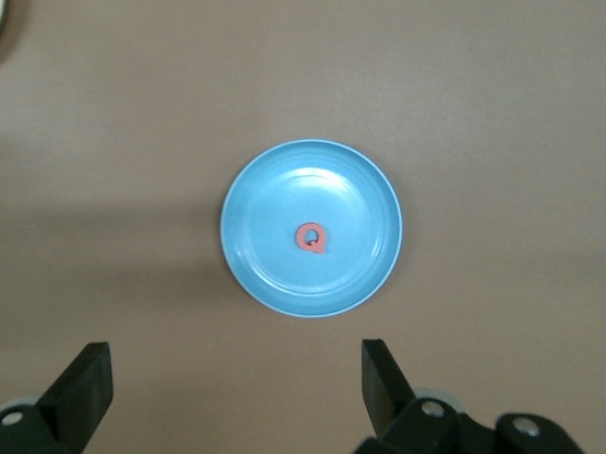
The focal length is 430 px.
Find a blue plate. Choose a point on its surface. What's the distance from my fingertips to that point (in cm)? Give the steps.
Where the fingertips would meet: pixel (237, 346), depth ≈ 16.4 cm
Blue plate: pixel (313, 223), depth ≈ 48.5 cm
Ahead = object depth − fingertip depth = 48.5 − 16.4 = 32.1 cm
Right of the fingertips ≈ 6.5 cm
Down from the fingertips ≈ -2.4 cm
Straight-line distance = √(ahead² + right² + down²) = √(32.1² + 6.5² + (-2.4)²) = 32.8 cm
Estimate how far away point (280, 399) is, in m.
0.512
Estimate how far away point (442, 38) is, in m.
0.467
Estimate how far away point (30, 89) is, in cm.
50.4
